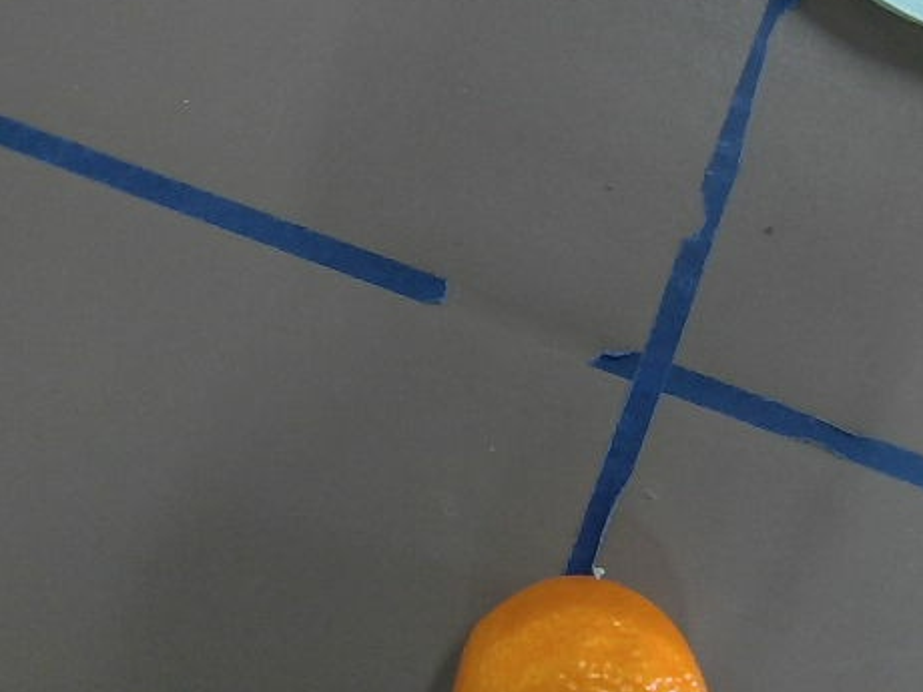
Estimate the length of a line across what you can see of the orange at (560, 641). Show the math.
Real span: about 6.0 cm
Edge pixels: (468, 641), (685, 641)
Span in pixels = 685 - 468 = 217 px
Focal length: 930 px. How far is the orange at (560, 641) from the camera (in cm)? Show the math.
Depth = focal length * real span / span in pixels = 930 * 6.0 / 217 = 25.7 cm
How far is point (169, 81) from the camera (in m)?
0.31
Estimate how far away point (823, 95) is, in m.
0.31
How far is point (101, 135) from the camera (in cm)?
31.1
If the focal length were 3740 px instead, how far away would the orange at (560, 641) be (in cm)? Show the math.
Depth = focal length * real span / span in pixels = 3740 * 6.0 / 217 = 103.4 cm
